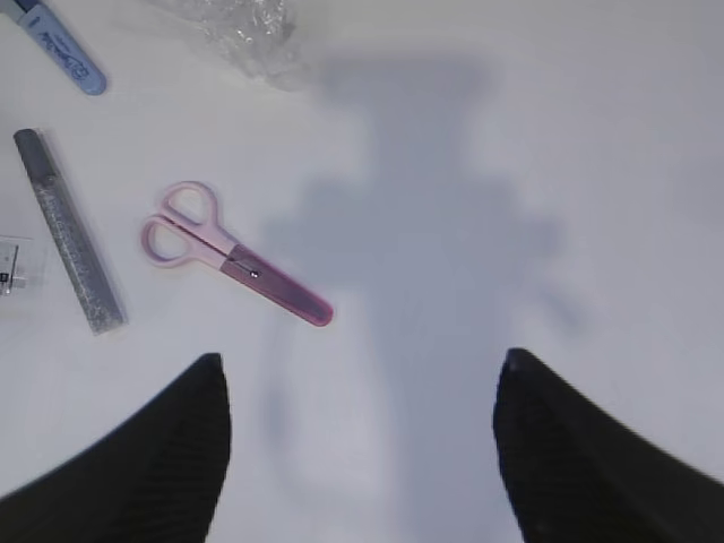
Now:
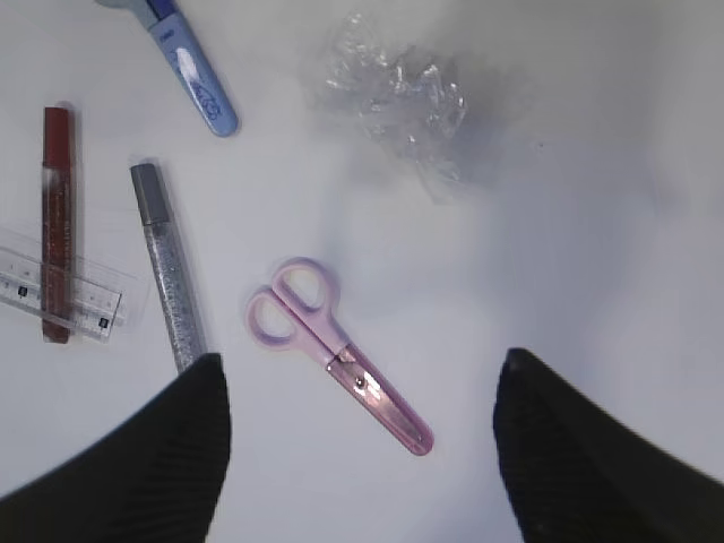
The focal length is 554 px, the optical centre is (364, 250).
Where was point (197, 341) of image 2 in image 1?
[96, 273]
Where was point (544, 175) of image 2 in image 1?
[370, 65]
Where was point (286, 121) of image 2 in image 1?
[148, 70]
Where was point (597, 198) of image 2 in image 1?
[415, 72]
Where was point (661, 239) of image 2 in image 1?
[473, 92]
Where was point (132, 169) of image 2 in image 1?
[16, 136]
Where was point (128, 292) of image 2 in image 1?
[26, 251]
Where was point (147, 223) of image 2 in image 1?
[34, 177]
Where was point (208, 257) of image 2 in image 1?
[97, 201]
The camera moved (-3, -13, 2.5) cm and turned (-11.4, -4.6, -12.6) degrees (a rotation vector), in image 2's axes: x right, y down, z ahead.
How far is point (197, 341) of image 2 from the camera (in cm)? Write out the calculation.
In image 1: (96, 273)
Lens distortion: small
Without the rotation = (96, 273) rotated by (11.4, 4.6, 12.6) degrees = (157, 110)
Disparity in y = 110 − 341 = -231 px
Pixels from centre = 110 − 250 = -140 px
Depth = (focal length × move down − pixels from centre × move ahead) ÷ disparity = (554 × (-13) − (-140) × 2.5) ÷ (-231) = (-7202 − (-350)) ÷ (-231) = -6852 ÷ (-231) = 29.7 cm
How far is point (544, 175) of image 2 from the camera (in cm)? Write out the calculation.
In image 1: (370, 65)
Lens distortion: small
Without the rotation = (370, 65) rotated by (11.4, 4.6, 12.6) degrees = (474, -57)
Disparity in y = -57 − 175 = -232 px
Pixels from centre = -57 − 250 = -307 px
Depth = (focal length × move down − pixels from centre × move ahead) ÷ disparity = (554 × (-13) − (-307) × 2.5) ÷ (-232) = (-7202 − (-767.5)) ÷ (-232) = -6434.5 ÷ (-232) = 27.7 cm
